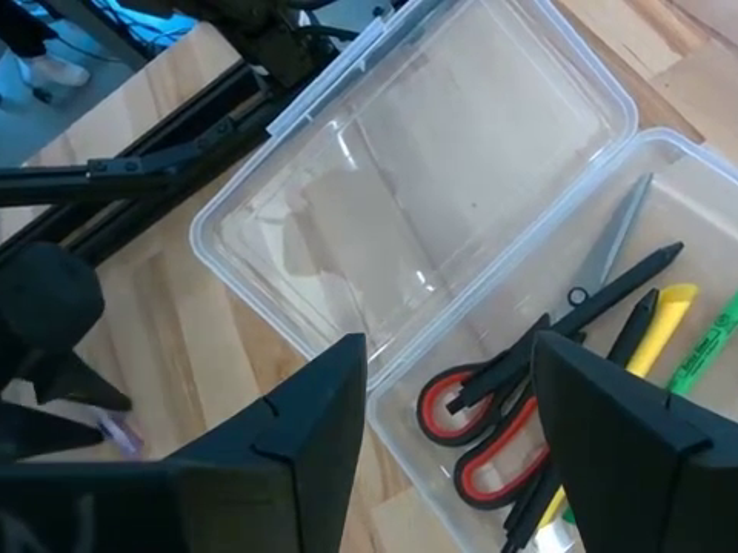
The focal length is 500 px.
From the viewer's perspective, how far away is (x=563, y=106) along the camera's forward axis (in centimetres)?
30.3

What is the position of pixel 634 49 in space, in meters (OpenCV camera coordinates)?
(0.164, -0.140, 0.294)

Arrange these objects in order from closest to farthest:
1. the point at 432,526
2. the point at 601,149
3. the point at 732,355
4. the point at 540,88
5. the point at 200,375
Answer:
the point at 732,355 < the point at 432,526 < the point at 601,149 < the point at 540,88 < the point at 200,375

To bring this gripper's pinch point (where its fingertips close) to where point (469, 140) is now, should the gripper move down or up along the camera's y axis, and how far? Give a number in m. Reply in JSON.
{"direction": "up", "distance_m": 0.108}

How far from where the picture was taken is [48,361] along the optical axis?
0.317 metres

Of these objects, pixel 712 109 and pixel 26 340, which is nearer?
pixel 712 109

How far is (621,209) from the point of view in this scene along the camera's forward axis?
10.49 inches

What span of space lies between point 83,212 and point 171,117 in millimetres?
112

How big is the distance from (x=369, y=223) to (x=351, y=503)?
0.173 meters

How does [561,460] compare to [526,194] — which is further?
[526,194]

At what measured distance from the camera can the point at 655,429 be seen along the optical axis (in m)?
0.062

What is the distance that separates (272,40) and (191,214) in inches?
6.08

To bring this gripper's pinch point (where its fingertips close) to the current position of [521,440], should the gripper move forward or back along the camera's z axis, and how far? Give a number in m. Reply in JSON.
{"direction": "forward", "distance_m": 0.143}

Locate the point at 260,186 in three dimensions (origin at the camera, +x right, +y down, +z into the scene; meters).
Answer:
(-0.083, -0.070, 0.396)

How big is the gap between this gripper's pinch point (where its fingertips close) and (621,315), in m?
0.178

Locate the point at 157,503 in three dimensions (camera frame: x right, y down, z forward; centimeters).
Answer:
(-1.4, 1.5, 3.4)

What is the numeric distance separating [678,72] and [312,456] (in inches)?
12.49

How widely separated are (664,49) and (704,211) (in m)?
0.109

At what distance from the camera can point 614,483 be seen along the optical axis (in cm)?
7.1

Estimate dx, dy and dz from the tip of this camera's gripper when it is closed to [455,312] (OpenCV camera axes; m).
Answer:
(0.031, 0.002, 0.180)

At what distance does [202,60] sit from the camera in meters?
0.486

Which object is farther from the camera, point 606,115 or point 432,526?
point 606,115

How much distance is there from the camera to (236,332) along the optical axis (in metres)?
0.360

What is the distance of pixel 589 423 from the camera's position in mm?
78

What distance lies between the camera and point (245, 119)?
0.401m

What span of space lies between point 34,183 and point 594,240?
0.373 meters

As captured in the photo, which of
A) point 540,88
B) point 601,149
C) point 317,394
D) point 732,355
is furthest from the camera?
point 540,88
